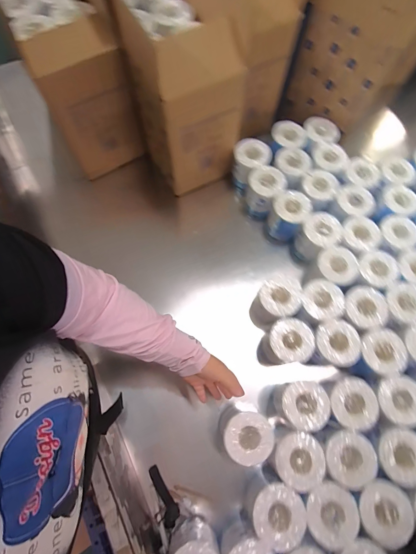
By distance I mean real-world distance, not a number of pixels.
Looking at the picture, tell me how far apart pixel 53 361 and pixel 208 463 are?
0.57m

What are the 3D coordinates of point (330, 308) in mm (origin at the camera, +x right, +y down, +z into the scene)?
(283, 73, 658)

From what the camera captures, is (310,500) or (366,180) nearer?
(310,500)

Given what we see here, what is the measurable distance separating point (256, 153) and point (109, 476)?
83.1 centimetres

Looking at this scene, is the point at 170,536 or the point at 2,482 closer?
the point at 2,482

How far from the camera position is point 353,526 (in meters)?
0.52

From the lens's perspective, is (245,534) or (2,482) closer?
(2,482)

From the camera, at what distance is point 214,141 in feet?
2.49

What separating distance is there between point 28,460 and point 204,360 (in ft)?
1.01

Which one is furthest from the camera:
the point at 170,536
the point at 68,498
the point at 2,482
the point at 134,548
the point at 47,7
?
the point at 47,7

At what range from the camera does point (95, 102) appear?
70.2cm

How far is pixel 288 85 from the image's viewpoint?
88.7 centimetres

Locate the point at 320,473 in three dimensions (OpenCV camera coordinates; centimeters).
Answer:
(21.8, 37.9, 54.6)

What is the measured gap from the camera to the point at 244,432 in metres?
0.56

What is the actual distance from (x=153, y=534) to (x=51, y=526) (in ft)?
1.58

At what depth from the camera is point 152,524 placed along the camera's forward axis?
58.3 cm

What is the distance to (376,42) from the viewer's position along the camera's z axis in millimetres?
679

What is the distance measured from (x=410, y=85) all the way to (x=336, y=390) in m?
1.19

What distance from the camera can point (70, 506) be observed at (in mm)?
255

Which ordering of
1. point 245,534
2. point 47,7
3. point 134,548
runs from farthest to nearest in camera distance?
point 47,7 > point 245,534 > point 134,548

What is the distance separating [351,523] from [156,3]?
118.9 cm

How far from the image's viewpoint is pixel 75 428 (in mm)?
264

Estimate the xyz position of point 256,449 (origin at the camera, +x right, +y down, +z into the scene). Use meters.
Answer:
(0.096, 0.340, 0.556)
